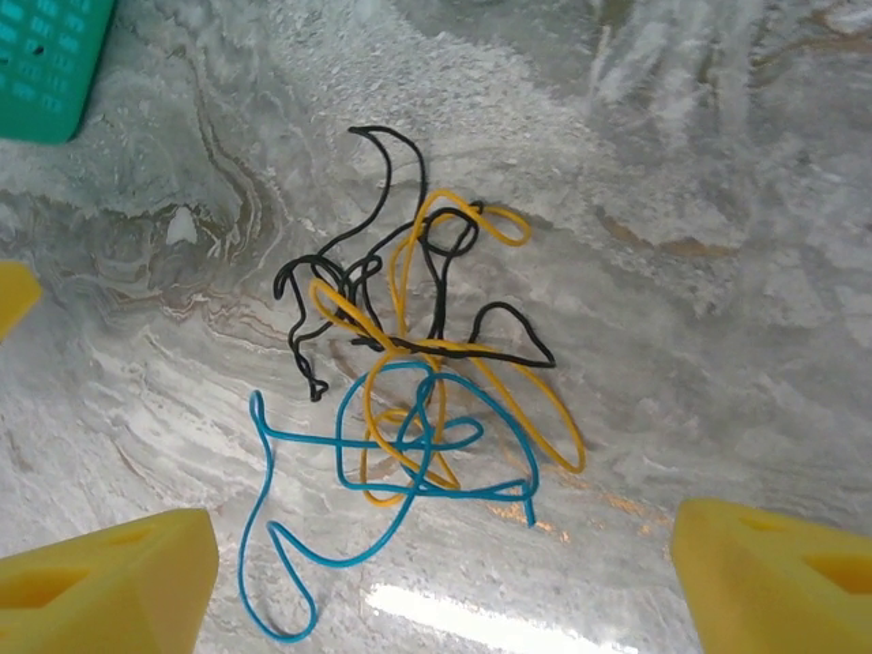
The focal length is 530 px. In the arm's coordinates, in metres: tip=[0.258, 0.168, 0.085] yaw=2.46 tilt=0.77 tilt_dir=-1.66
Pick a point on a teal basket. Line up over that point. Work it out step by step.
Teal basket: at (49, 37)
Going straight down, the gripper lands at: (558, 483)
Offset right in the picture ≈ -0.230 m
Offset up in the picture ≈ 0.209 m
Picture right, in the arm's axes = (cos(yaw), sin(yaw)) = (cos(2.46), sin(2.46)) = (-0.777, 0.630)
Picture up, in the arm's axes = (-sin(yaw), cos(yaw)) = (-0.630, -0.777)
Move = offset right × picture right + offset up × picture up = -0.230 × (-0.777, 0.630) + 0.209 × (-0.630, -0.777) = (0.047, -0.307) m
Goal = tip + move = (0.258, 0.168) + (0.047, -0.307) = (0.305, -0.139) m
Length of the move = √(0.047² + (-0.307)²) = 0.311 m
Already lined up (within 0.02 m)? 0.311 ≥ 0.02, so no
